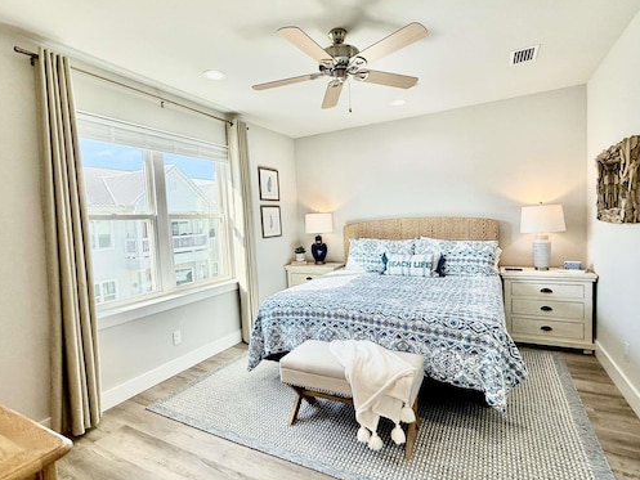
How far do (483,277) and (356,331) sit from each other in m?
1.63

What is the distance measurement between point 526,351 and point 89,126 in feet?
13.9

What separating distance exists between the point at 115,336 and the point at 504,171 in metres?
4.10

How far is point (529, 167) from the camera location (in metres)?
3.74

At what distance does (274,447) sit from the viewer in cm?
208

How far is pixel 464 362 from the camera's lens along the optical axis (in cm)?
210

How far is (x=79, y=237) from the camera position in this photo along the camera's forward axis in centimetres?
233

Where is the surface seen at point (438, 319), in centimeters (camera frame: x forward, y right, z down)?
(222, 76, 51)

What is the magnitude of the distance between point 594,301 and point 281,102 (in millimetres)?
3506

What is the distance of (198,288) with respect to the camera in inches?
137

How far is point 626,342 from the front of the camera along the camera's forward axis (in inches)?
96.5

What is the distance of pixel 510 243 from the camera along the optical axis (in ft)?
12.7

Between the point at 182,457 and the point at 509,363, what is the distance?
2.04 metres

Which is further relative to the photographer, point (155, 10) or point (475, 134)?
point (475, 134)

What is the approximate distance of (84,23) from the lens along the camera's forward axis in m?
2.05

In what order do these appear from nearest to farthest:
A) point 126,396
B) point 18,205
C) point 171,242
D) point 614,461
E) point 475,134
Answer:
point 614,461 < point 18,205 < point 126,396 < point 171,242 < point 475,134

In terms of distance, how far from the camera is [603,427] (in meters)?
2.11

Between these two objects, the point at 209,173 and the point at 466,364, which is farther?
the point at 209,173

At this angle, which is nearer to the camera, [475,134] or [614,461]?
[614,461]

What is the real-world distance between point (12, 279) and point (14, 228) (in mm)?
314

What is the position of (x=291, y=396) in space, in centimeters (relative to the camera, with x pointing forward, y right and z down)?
(267, -22, 121)

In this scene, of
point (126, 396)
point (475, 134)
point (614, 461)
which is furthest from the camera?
point (475, 134)

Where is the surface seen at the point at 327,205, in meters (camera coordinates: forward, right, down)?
(4.86, 0.11, -0.48)
